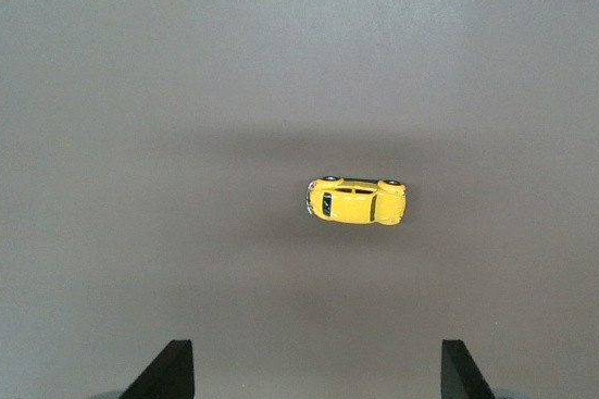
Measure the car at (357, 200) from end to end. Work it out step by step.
Actual span ≈ 10.7 cm
Endpoints: (306, 197), (404, 203)
Span in the image = sqrt((404 - 306)^2 + (203 - 197)^2) = 98 px
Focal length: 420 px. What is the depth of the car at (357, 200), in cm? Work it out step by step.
Depth = focal length * actual span / span in the image = 420 * 10.7 / 98 = 45.9 cm
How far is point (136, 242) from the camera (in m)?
0.500
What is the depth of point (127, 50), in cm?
43.6
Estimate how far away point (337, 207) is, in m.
0.448
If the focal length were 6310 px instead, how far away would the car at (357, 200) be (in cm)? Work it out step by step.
Depth = focal length * actual span / span in the image = 6310 * 10.7 / 98 = 688.9 cm
